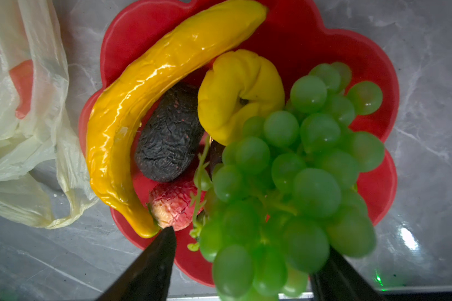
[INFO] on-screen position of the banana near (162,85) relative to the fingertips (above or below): above
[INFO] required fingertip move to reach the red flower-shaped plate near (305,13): right by 44 mm, up by 96 mm, forward by 72 mm
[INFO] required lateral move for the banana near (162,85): left
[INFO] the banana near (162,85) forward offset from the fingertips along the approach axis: 67 mm
